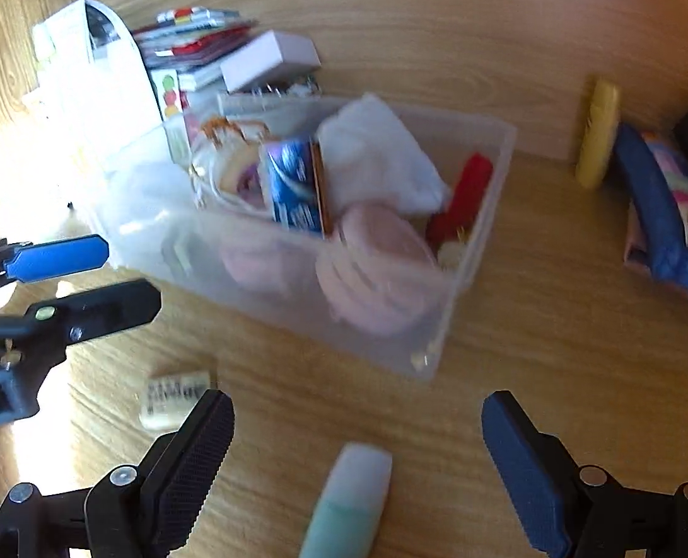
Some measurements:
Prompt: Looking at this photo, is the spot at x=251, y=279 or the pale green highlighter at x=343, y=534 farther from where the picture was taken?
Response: The spot at x=251, y=279 is deeper.

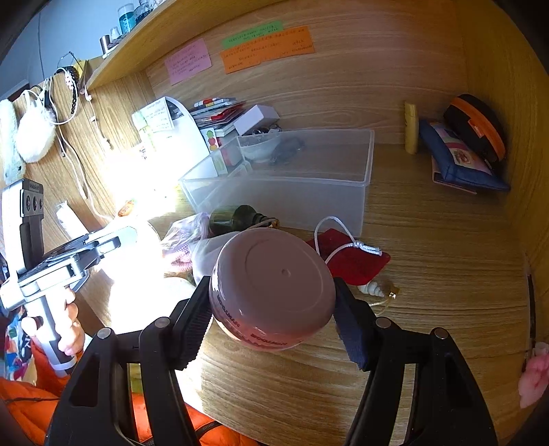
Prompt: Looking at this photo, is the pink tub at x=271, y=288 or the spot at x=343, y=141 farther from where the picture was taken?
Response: The spot at x=343, y=141 is deeper.

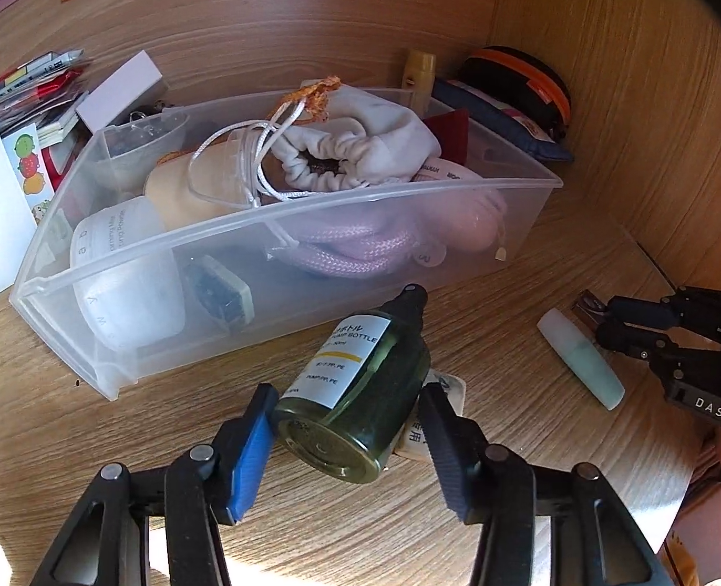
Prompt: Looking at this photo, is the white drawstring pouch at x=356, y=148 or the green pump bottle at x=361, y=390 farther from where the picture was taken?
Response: The white drawstring pouch is deeper.

